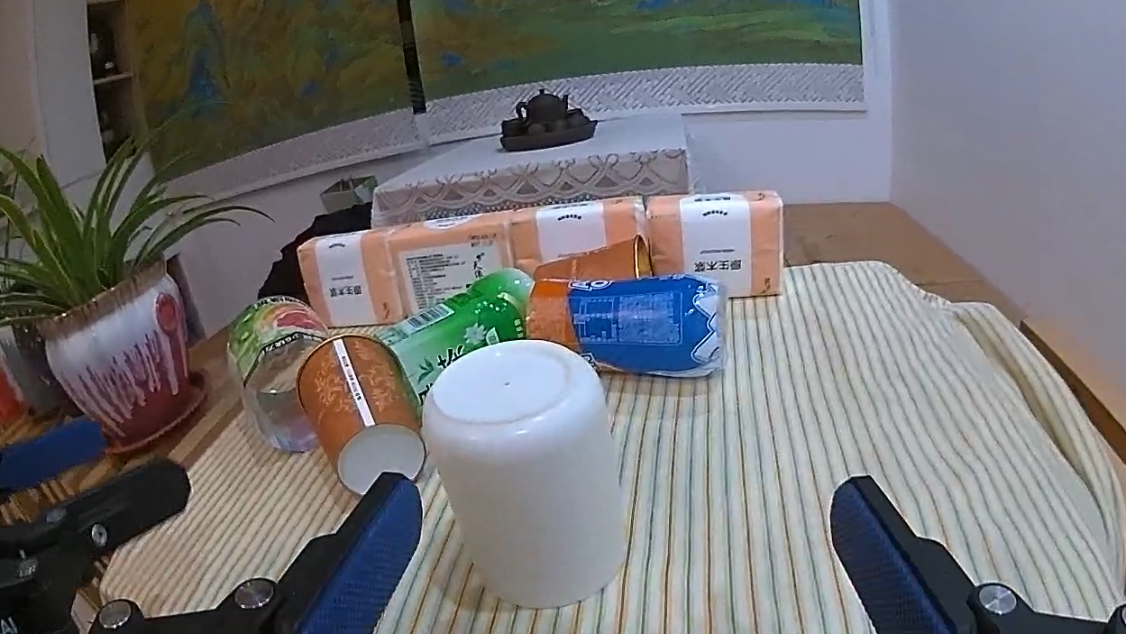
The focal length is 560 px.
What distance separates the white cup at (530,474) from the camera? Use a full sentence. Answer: The distance from the camera to the white cup at (530,474) is 187 mm.
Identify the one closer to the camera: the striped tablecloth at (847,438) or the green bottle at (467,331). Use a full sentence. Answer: When the striped tablecloth at (847,438) and the green bottle at (467,331) are compared by distance to the camera, the closer is the striped tablecloth.
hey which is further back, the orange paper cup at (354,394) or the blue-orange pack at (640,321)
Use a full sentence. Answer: Of the orange paper cup at (354,394) and the blue-orange pack at (640,321), the one sitting further away is the blue-orange pack.
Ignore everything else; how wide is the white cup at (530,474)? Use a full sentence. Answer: The white cup at (530,474) is approximately 69 mm in width.
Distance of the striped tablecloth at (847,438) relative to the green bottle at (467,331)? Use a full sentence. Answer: The distance of the green bottle at (467,331) from the striped tablecloth at (847,438) is about 247 mm.
